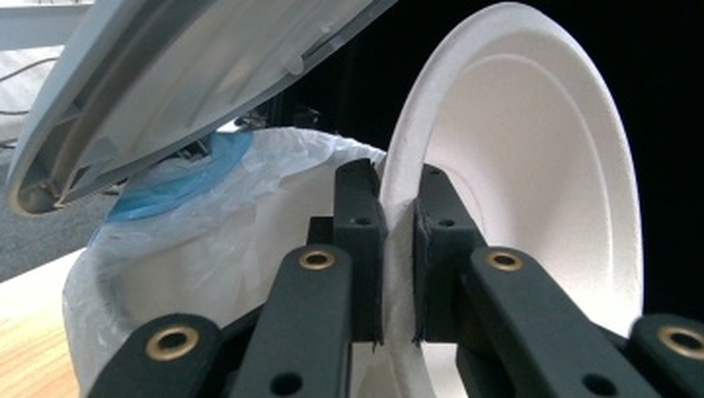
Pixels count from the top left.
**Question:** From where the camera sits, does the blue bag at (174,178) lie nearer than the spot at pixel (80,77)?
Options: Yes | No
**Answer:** No

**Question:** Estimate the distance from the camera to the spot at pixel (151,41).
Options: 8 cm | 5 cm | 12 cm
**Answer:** 8 cm

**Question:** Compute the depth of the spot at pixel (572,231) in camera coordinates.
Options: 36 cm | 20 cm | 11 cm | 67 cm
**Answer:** 20 cm

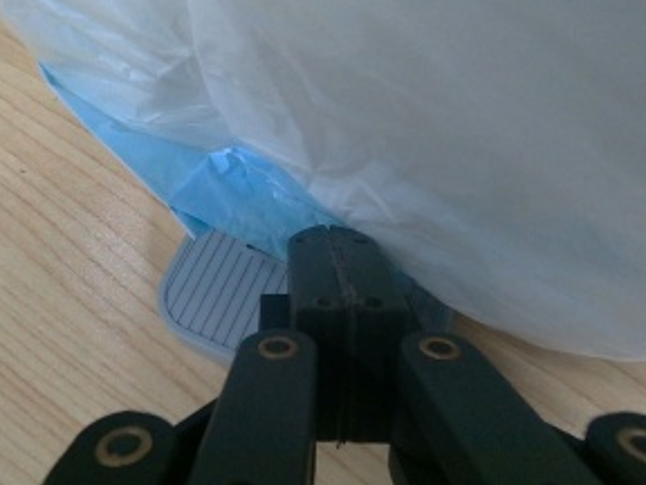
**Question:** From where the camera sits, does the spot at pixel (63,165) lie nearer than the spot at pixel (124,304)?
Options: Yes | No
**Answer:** No

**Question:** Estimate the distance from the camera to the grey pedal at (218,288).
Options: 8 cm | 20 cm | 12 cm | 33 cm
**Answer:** 12 cm

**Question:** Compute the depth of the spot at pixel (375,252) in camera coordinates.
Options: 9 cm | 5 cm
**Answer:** 9 cm

